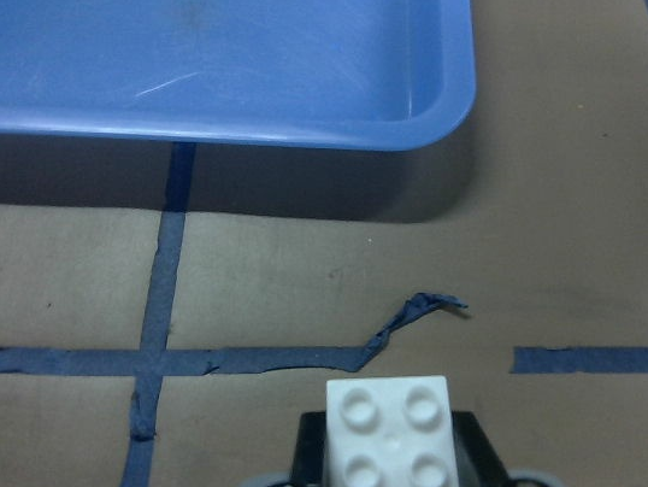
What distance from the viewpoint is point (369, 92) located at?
0.267m

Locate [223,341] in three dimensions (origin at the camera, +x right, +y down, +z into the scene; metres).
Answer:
(-0.038, 0.037, 0.214)

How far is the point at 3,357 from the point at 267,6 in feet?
0.680

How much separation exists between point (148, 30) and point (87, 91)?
0.153ft

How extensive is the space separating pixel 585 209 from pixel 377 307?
0.103 m

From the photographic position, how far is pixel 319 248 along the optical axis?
0.231 m

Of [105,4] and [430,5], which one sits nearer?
[430,5]

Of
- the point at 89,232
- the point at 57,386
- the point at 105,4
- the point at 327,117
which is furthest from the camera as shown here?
the point at 105,4

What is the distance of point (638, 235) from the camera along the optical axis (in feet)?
0.758

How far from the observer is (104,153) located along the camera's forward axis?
10.01 inches

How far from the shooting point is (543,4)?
0.297 metres

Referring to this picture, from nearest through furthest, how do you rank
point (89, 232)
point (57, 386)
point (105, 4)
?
point (57, 386), point (89, 232), point (105, 4)

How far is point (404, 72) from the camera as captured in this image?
272 millimetres

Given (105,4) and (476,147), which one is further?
(105,4)

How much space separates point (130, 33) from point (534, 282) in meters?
0.230

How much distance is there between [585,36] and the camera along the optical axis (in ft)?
0.935

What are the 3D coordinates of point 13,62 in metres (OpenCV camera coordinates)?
(-0.152, -0.089, 0.280)

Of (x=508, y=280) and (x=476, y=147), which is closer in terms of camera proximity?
(x=508, y=280)

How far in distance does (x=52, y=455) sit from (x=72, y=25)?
0.210 m

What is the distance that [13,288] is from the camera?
0.740 feet

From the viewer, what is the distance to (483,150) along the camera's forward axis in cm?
25.3

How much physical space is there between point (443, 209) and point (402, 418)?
118 mm

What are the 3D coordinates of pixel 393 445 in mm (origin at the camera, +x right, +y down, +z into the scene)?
(17, 51, 140)
